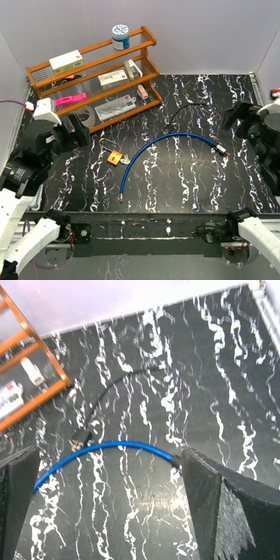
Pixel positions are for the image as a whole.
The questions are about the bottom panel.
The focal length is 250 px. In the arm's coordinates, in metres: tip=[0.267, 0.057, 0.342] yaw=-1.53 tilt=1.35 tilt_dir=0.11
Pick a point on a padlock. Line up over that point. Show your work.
Padlock: at (109, 444)
Going straight down, the gripper lands at: (171, 515)
Gap right in the picture ≈ -0.112 m
Gap up in the picture ≈ 0.142 m
Picture right, in the arm's axes = (cos(yaw), sin(yaw)) = (cos(-1.53), sin(-1.53)) = (0.041, -0.999)
Picture up, in the arm's axes = (-sin(yaw), cos(yaw)) = (0.999, 0.041)
Move = gap right × picture right + gap up × picture up = -0.112 × (0.041, -0.999) + 0.142 × (0.999, 0.041) = (0.137, 0.118) m
Goal = tip + move = (0.267, 0.057) + (0.137, 0.118) = (0.404, 0.175) m
Distance to move = √(0.137² + 0.118²) = 0.181 m
Already lined up (within 0.02 m)? 0.181 ≥ 0.02, so no
